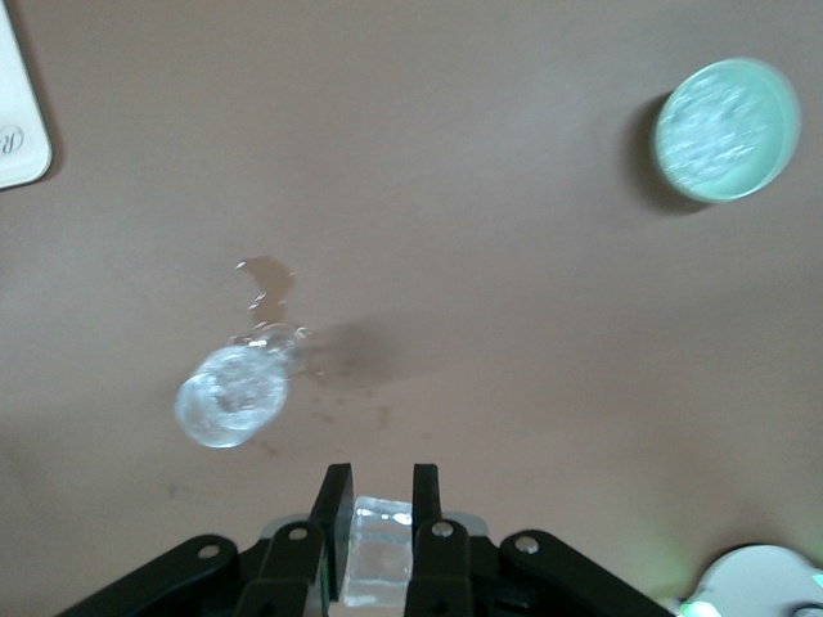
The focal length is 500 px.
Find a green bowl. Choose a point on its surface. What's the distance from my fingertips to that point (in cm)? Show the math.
Where the fingertips would meet: at (381, 491), depth ≈ 16.4 cm
Green bowl: at (727, 131), depth ≈ 51.8 cm
Forward = object depth - fingertip depth = 51.8 - 16.4 = 35.4 cm
Right of the fingertips ≈ 33.9 cm
Down from the fingertips ≈ -24.8 cm
Distance = sqrt(forward^2 + right^2 + down^2) = sqrt(35.4^2 + 33.9^2 + (-24.8)^2) = 54.9 cm
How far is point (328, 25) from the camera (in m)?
0.527
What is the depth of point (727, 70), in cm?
49.8
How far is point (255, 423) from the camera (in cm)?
43.7
